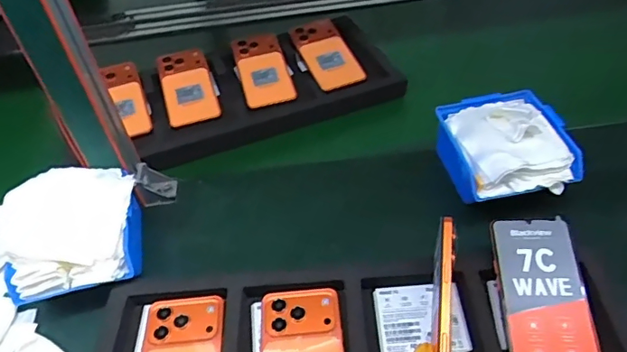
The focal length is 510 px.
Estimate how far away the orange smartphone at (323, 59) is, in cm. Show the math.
Edge pixels: (306, 23), (347, 85)
Actual span across the line of sight ≈ 12.0 cm
Apparent span = √((347 - 306)² + (85 - 23)²) = 74 px
Distance from the camera = focal length × actual span / apparent span = 510 × 12.0 / 74 = 82.7 cm
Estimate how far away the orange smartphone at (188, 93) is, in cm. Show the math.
Edge pixels: (180, 51), (196, 122)
Actual span across the line of sight ≈ 11.5 cm
Apparent span = √((196 - 180)² + (122 - 51)²) = 73 px
Distance from the camera = focal length × actual span / apparent span = 510 × 11.5 / 73 = 80.3 cm
